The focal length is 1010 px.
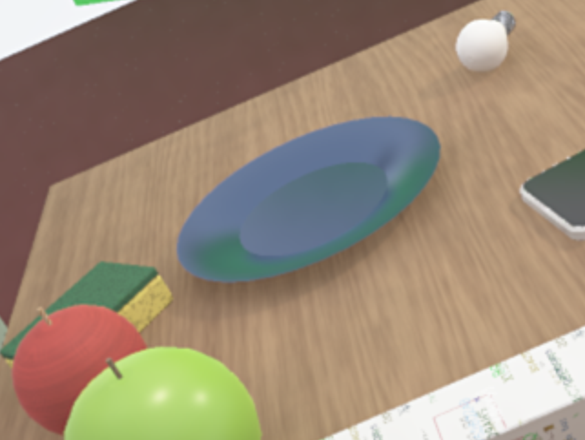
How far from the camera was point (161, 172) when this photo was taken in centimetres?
81.9

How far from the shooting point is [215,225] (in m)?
0.670

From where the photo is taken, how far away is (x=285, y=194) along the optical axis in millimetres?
682

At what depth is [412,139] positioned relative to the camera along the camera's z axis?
650mm

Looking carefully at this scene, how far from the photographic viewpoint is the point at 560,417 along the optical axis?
1.154 feet

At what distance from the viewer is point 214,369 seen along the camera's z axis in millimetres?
428

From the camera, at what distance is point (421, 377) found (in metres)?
0.464

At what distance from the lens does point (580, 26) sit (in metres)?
0.724
